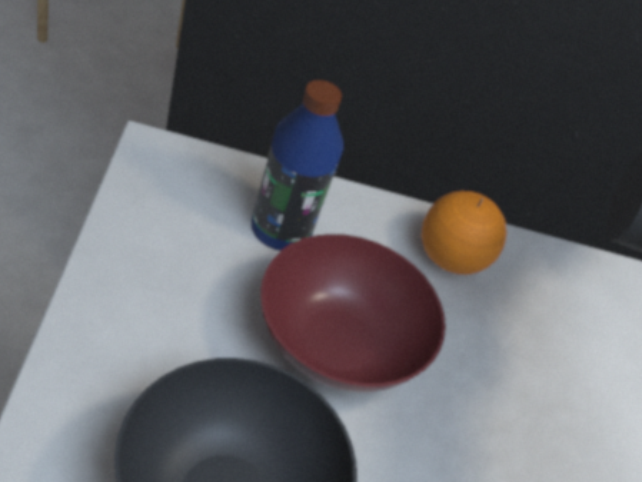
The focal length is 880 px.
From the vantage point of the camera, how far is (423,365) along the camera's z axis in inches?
28.44

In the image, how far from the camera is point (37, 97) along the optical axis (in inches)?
89.85

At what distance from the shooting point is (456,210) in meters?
0.829

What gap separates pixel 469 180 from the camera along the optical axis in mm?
1369

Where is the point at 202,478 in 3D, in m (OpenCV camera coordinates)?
(-0.090, 0.179, 0.656)

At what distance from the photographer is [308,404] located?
2.199 ft

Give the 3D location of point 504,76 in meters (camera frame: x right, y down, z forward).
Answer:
(0.255, -0.228, 1.229)

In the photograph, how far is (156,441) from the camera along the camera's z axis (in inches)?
25.55

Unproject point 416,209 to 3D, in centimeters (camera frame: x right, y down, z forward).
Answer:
(10.1, -3.3, 92.5)

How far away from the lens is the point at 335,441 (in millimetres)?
655

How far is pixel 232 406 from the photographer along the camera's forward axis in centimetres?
68.2

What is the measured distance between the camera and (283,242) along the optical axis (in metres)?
0.828
